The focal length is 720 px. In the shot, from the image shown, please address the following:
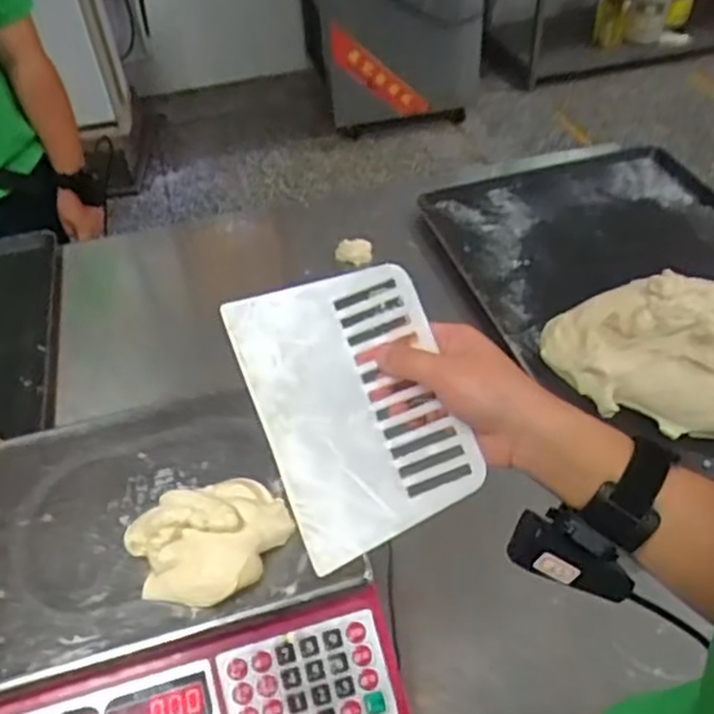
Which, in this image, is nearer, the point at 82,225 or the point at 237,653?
the point at 237,653

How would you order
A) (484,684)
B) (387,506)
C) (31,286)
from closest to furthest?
(387,506)
(484,684)
(31,286)

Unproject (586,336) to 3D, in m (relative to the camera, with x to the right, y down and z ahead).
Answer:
(0.252, -0.022, 0.789)

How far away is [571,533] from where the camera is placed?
42.5 cm

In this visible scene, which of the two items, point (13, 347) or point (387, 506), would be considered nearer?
point (387, 506)

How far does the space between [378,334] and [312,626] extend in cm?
23.8

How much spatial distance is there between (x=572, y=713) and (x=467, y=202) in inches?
27.61

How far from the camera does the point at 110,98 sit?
2306 millimetres

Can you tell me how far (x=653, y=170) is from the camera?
3.747 feet

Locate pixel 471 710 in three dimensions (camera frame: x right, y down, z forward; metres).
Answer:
(0.089, 0.276, 0.559)

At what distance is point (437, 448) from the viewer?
43.0 centimetres

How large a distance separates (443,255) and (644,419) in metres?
0.34

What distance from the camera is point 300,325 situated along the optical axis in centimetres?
44.2

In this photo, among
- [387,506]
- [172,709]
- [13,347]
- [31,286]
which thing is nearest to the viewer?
[387,506]

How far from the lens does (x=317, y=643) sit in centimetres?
53.1

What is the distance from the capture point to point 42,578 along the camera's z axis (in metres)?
0.54

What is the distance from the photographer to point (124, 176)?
2.33m

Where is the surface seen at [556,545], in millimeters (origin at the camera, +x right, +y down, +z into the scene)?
(118, 111, 423)

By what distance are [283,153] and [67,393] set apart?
1.86 m

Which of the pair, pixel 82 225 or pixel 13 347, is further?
pixel 82 225

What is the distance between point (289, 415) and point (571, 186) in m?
0.82

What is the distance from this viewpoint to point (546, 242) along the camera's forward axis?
995 millimetres

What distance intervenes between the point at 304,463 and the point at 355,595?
0.16m
